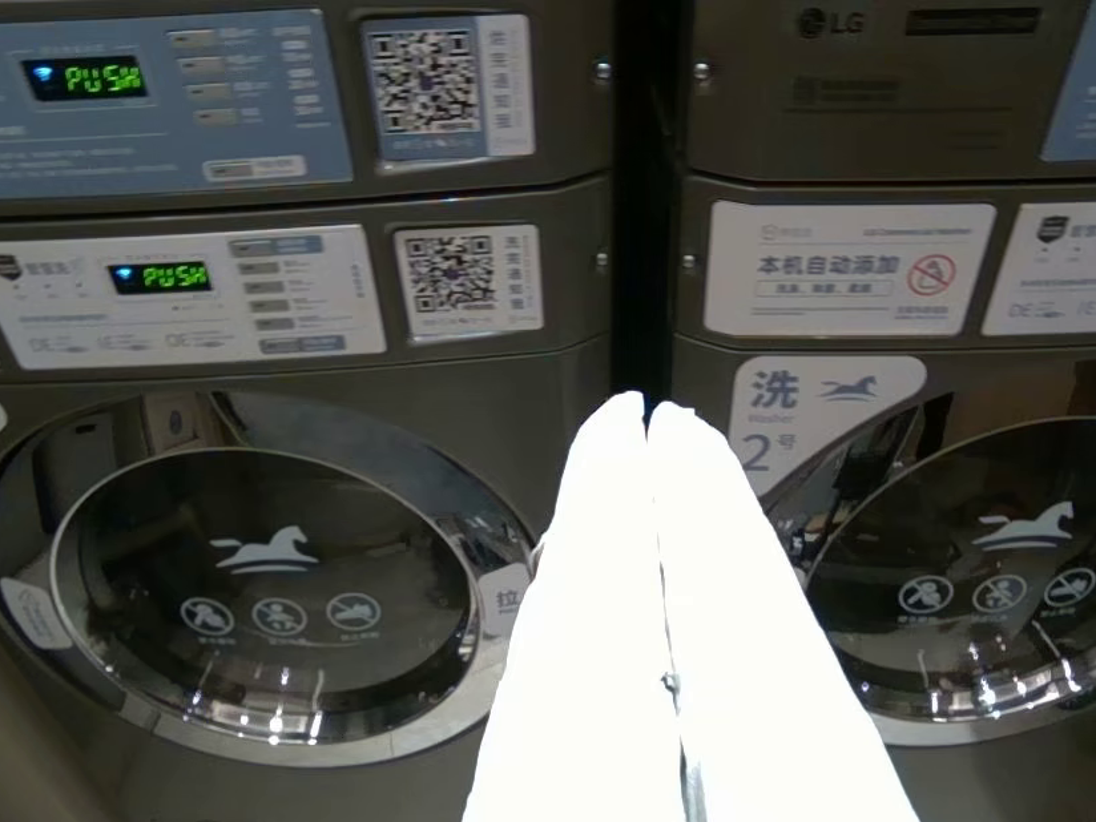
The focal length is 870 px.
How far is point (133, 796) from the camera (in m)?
1.15
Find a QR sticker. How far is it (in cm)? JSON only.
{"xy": [474, 268], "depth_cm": 63.9}
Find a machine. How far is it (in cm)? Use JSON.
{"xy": [160, 268], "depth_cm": 62.0}
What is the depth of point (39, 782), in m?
1.13
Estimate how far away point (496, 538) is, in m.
0.83
